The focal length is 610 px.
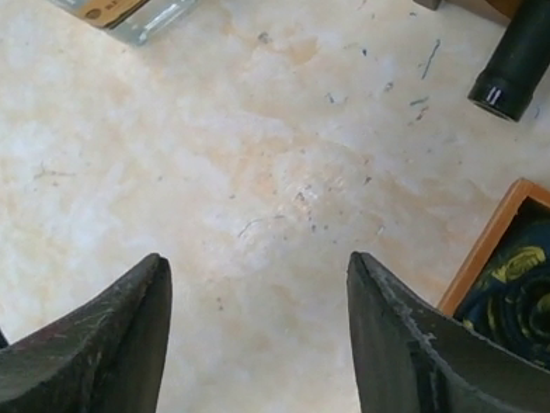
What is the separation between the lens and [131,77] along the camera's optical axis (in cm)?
40.0

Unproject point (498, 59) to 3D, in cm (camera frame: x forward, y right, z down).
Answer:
(30.1, 11.2, -7.4)

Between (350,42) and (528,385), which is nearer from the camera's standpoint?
(528,385)

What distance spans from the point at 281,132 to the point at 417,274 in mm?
117

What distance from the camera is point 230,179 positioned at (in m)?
0.379

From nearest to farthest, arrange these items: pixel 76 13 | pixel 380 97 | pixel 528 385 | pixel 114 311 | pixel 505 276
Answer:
pixel 528 385
pixel 114 311
pixel 505 276
pixel 76 13
pixel 380 97

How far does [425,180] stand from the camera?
0.348 meters

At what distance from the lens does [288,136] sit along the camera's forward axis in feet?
1.215

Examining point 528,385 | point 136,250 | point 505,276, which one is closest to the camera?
point 528,385

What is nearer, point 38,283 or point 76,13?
point 76,13

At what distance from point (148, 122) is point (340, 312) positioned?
0.172 metres

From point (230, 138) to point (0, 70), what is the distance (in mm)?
182

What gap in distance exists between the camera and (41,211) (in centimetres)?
41.3

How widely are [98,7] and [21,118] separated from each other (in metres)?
0.127

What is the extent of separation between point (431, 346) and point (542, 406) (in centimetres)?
2.8

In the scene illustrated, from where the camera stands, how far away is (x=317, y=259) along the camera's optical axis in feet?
1.189

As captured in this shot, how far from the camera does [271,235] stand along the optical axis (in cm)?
37.0

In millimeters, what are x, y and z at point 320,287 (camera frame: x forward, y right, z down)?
(361, 27, 47)

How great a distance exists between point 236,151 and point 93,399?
30.1 cm

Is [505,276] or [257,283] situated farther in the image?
[257,283]

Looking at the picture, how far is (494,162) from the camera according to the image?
0.339 meters

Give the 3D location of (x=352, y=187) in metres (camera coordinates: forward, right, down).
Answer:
(0.359, 0.046, -0.011)

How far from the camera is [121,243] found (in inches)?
15.60
